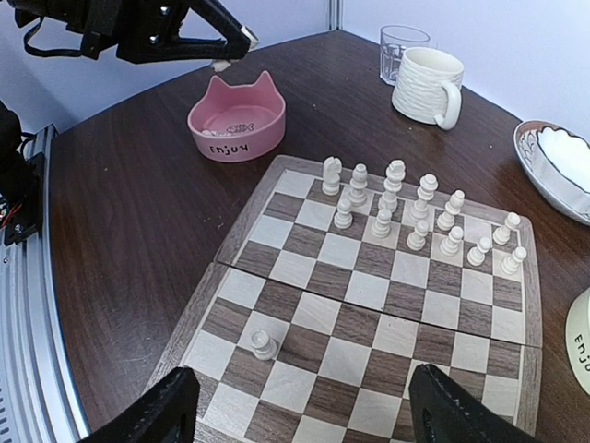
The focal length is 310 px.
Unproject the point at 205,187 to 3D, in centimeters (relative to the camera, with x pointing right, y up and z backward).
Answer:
(-10.8, 3.5, -34.6)

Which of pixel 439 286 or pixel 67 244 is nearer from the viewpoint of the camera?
pixel 439 286

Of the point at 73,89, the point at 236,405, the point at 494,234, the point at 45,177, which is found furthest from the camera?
the point at 73,89

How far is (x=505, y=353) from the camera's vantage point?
190 millimetres

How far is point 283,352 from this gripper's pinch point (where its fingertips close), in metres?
0.12

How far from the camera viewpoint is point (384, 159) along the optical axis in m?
0.36

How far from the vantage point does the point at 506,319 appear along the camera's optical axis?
0.21 metres

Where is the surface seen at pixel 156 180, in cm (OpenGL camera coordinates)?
(-17.7, 4.8, -35.8)

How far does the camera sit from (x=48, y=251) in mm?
293

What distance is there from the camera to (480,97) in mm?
476

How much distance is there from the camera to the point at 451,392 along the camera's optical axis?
70 millimetres

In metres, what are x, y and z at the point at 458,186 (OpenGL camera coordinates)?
(0.186, 0.038, -0.334)

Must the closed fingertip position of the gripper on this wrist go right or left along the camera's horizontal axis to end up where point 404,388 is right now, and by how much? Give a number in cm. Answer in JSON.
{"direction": "right", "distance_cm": 7.0}

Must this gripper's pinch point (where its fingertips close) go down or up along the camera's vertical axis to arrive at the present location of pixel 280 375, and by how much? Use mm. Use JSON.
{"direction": "down", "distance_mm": 52}

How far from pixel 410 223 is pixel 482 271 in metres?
0.08

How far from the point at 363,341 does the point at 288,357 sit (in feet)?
0.18

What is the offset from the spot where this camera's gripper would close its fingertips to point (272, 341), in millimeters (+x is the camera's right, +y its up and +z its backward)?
(-21, -32, -119)

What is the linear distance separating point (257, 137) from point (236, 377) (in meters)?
0.25

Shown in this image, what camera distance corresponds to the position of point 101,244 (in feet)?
0.98

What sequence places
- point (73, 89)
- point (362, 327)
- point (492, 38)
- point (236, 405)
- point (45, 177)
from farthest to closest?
1. point (73, 89)
2. point (492, 38)
3. point (45, 177)
4. point (362, 327)
5. point (236, 405)

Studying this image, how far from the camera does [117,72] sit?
0.51 meters

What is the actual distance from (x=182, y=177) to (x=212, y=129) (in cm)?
8.5

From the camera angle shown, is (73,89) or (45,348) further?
(73,89)

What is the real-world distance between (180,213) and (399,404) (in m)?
0.28

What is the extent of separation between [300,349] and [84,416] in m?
0.20

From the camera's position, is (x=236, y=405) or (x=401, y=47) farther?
(x=401, y=47)

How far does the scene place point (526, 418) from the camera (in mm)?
155
